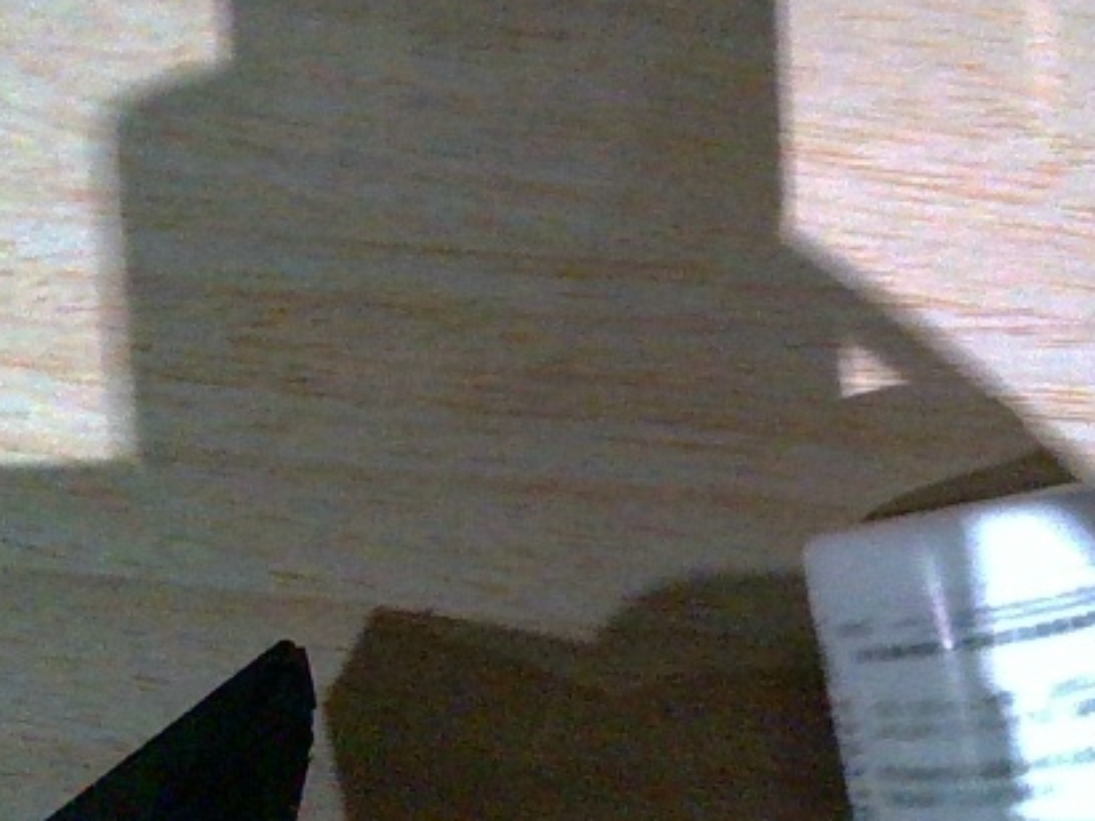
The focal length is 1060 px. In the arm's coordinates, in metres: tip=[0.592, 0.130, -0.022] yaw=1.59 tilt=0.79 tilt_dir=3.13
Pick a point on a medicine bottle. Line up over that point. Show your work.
Medicine bottle: at (1011, 729)
Going straight down, the gripper lands at: (727, 688)
Gap right in the image ≈ 0.021 m
Gap up in the image ≈ -0.003 m
Image right, in the arm's axes = (cos(yaw), sin(yaw)) = (cos(1.59), sin(1.59)) = (-0.019, 1.000)
Image up, in the arm's axes = (-sin(yaw), cos(yaw)) = (-1.000, -0.019)
Move = gap right × image right + gap up × image up = 0.021 × (-0.019, 1.000) + (-0.003) × (-1.000, -0.019) = (0.003, 0.021) m
New position = tip + move = (0.592, 0.130) + (0.003, 0.021) = (0.595, 0.151) m
Length of the move = √(0.003² + 0.021²) = 0.021 m
Lined up before moving (within 0.02 m)? 0.021 ≥ 0.02, so no
